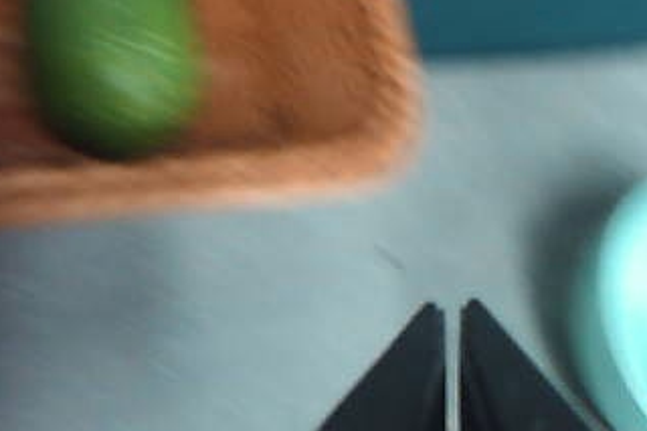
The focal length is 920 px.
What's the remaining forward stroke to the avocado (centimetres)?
16.2 cm
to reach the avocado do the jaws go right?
no
